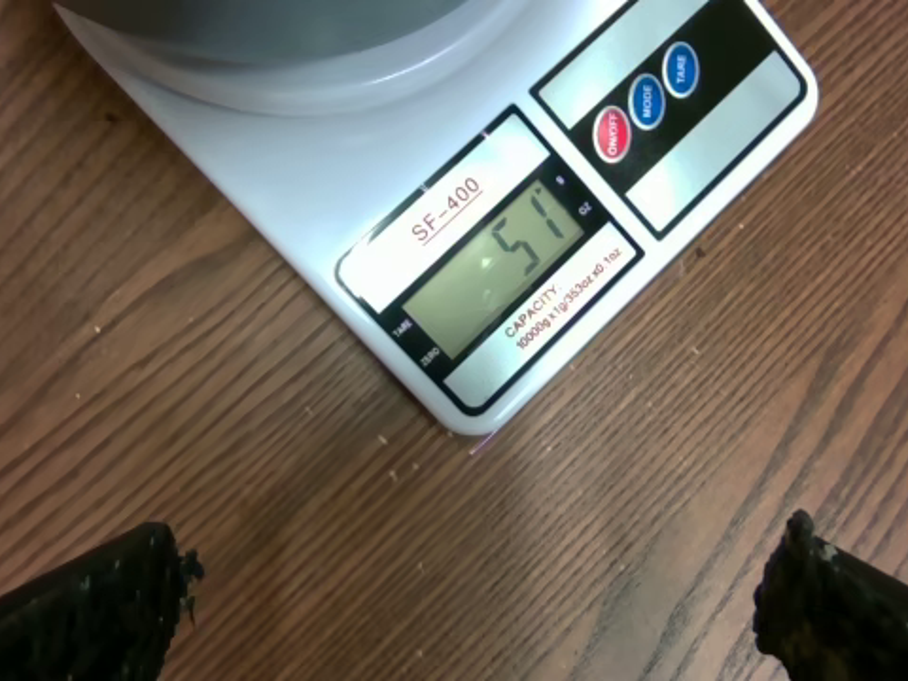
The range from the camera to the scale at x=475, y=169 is 0.165 meters.
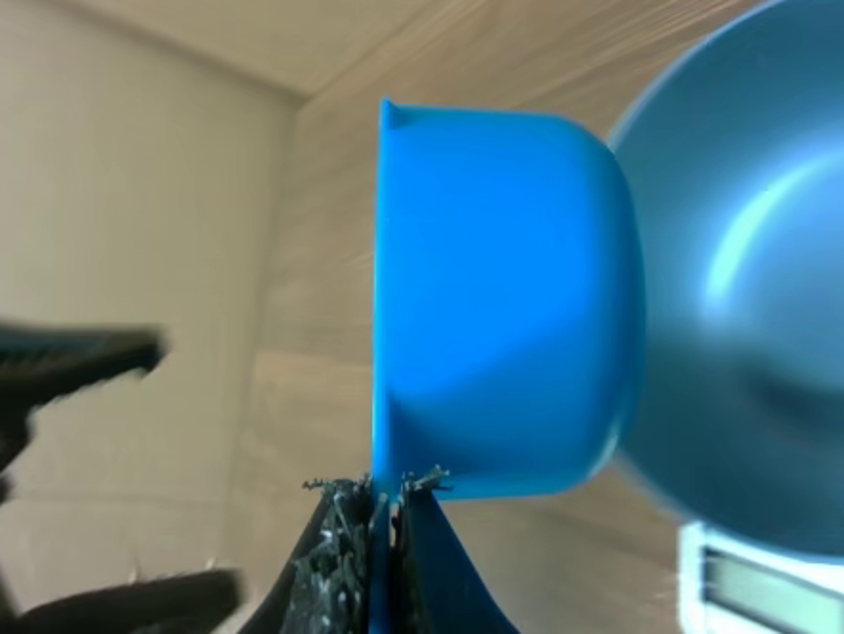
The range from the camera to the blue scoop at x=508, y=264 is 0.094 meters.
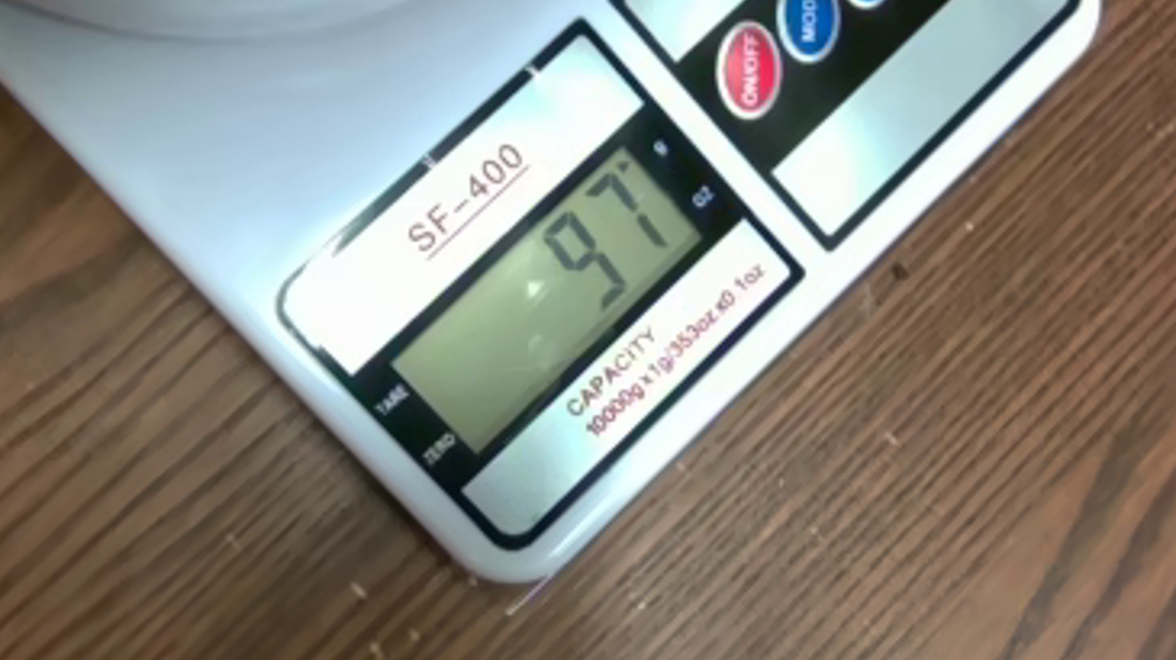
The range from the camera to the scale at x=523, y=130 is 0.166 meters.
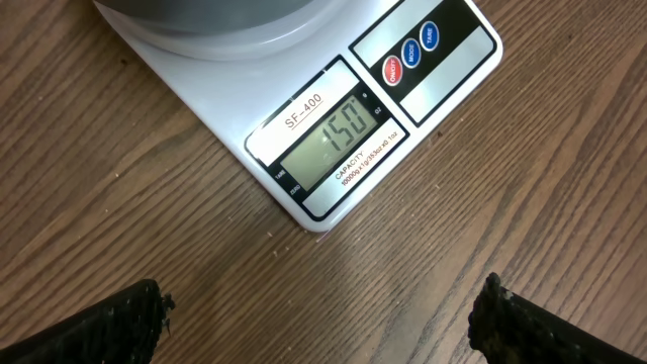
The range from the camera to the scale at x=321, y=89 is 0.166 meters.
